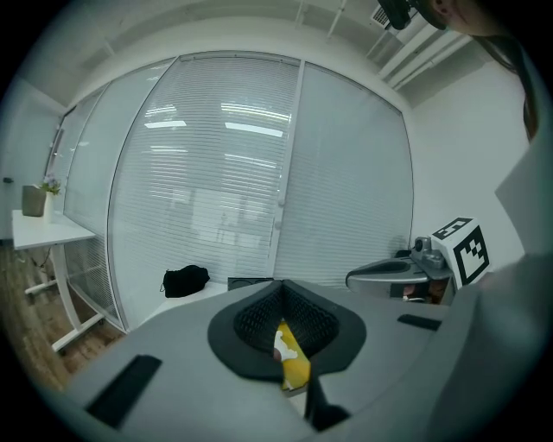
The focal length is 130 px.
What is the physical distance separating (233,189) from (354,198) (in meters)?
0.661

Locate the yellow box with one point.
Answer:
(297, 370)

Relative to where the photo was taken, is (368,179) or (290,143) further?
(368,179)

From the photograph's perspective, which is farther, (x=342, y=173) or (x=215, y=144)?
(x=342, y=173)

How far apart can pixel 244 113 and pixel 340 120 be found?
1.958 feet

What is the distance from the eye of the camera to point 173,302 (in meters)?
0.338

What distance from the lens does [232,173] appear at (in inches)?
23.16

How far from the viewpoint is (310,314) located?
6.7 cm

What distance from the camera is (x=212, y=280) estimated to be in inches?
22.43

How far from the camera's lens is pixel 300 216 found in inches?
25.24

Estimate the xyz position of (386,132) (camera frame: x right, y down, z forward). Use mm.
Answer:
(866, -698, 744)

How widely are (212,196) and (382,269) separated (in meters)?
0.650

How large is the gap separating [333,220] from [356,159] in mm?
422

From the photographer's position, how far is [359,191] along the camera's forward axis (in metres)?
0.694

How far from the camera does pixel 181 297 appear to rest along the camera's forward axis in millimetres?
386

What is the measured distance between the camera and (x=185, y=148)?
54.8cm

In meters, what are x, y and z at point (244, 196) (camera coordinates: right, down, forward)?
(-0.160, -0.109, 0.597)
